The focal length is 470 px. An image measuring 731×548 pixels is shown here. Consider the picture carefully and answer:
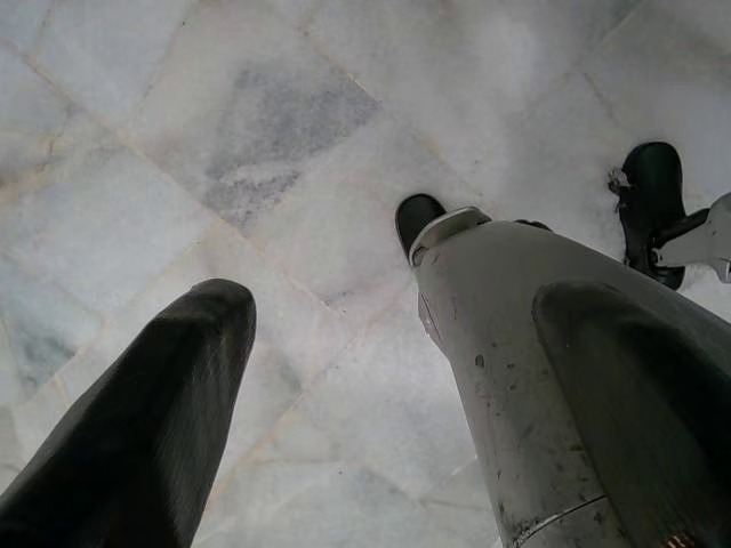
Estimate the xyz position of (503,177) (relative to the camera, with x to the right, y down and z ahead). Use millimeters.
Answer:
(171, -124, 590)

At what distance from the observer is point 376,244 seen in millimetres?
613

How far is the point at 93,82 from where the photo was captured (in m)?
0.58

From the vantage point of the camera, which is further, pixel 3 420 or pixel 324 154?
pixel 3 420

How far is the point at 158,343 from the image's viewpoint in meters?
0.07

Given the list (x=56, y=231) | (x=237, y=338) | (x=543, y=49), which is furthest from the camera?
(x=56, y=231)

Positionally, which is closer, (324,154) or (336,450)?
(324,154)

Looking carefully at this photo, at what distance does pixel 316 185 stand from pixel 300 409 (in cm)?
31.9

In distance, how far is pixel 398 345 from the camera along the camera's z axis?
641mm

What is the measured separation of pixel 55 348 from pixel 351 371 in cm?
43.2

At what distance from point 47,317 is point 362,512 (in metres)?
0.54

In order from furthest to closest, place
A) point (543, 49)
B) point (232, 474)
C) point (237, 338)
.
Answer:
point (232, 474)
point (543, 49)
point (237, 338)

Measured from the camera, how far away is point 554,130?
574 mm

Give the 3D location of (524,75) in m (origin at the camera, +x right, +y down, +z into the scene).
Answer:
(0.189, -0.242, 0.560)

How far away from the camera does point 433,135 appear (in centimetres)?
58.0

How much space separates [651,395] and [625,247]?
0.61 m

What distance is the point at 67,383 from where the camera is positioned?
2.229 feet

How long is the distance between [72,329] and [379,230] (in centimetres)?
46.3

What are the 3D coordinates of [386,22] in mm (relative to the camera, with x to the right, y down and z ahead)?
(21, -303, 552)

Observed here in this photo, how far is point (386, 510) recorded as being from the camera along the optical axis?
0.70m

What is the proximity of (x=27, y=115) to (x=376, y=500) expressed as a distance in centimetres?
71.9

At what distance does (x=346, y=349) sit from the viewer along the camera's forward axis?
0.65 meters

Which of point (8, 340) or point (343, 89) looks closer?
point (343, 89)
